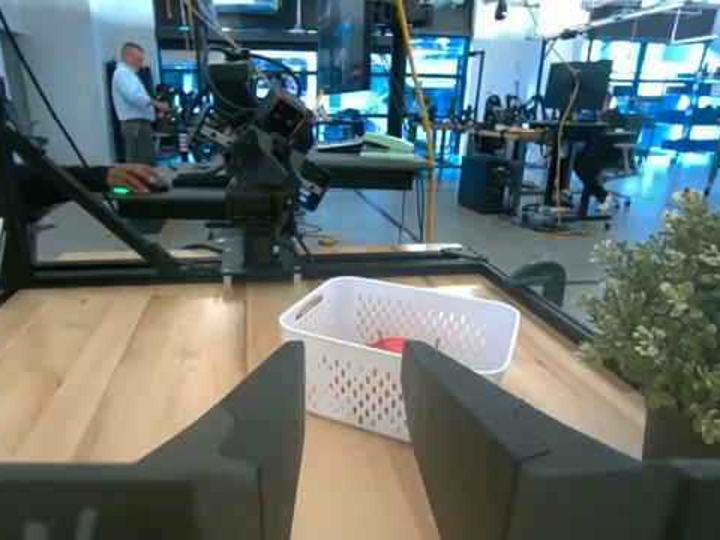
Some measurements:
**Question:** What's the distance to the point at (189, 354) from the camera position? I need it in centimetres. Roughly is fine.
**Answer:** about 52 centimetres

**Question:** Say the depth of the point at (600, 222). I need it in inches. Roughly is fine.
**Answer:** about 175 inches

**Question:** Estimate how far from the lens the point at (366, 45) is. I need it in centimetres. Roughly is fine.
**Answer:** about 106 centimetres

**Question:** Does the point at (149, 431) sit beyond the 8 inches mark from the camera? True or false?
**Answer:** true

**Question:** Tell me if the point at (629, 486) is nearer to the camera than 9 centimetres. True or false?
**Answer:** true

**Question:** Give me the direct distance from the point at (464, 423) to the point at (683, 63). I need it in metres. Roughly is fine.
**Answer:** about 5.52 metres

